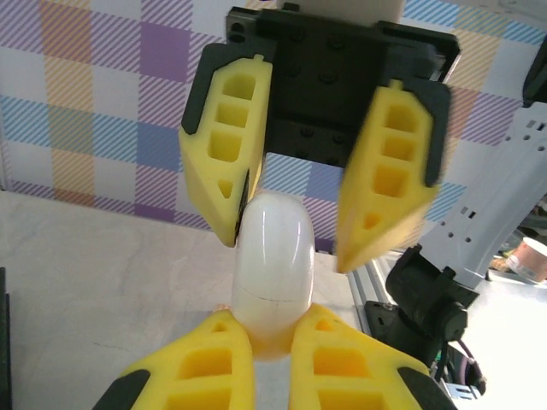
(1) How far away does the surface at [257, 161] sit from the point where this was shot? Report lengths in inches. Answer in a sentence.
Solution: Along the camera's viewing axis, the surface at [257, 161] is 5.3 in out.
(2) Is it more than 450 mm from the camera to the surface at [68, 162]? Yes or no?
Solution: Yes.
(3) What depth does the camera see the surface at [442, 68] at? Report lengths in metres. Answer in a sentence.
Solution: From the lens, the surface at [442, 68] is about 0.140 m away.
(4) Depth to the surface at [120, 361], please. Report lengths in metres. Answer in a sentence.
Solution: From where the picture was taken, the surface at [120, 361] is about 0.359 m away.
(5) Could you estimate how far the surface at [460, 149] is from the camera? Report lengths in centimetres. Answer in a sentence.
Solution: The camera sees the surface at [460, 149] at a depth of 64.8 cm.
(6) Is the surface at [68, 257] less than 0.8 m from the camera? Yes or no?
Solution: Yes.
